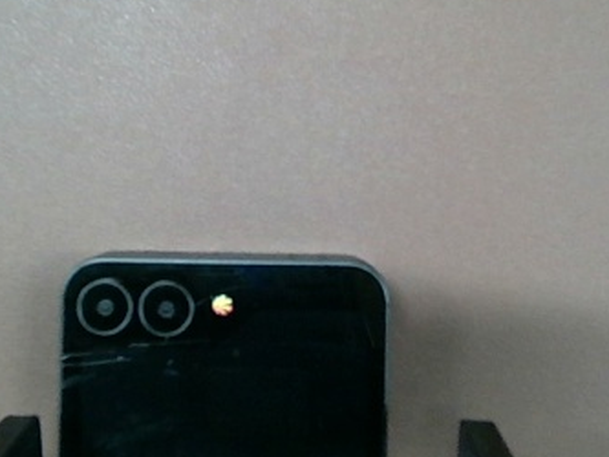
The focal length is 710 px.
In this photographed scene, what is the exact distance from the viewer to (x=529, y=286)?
0.17 m

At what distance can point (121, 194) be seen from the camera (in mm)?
171

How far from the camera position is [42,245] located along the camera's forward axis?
0.563ft

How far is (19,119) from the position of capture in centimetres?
17.0

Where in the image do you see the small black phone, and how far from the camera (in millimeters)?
(222, 443), 157 millimeters

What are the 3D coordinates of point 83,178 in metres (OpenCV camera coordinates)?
(-0.054, -0.012, 0.171)

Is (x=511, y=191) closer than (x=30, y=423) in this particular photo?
No

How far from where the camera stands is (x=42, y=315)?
172mm

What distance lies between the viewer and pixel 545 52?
17.1 centimetres

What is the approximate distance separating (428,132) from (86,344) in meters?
0.09

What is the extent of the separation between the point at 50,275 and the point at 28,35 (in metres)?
0.06

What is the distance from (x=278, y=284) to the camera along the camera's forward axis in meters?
0.16

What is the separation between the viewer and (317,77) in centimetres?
17.1

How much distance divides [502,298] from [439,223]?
0.02m

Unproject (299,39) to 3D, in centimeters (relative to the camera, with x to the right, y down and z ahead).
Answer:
(-0.1, -4.6, 17.0)

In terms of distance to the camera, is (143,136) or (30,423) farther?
(143,136)

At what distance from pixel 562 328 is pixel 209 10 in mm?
116
